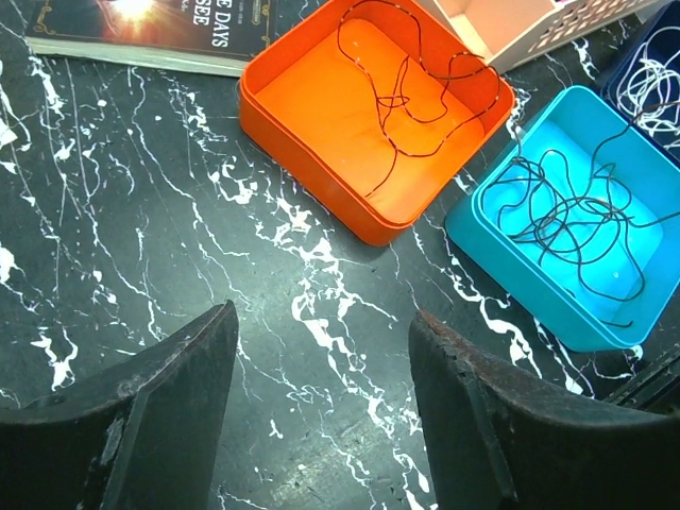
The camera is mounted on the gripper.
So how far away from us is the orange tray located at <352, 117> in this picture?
43.6 cm
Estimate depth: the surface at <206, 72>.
41.6 cm
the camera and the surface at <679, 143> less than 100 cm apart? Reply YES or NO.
YES
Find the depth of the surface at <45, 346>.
33.3 cm
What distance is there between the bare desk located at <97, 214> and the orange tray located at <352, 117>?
24.1 cm
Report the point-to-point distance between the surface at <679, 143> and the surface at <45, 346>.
65.0 cm
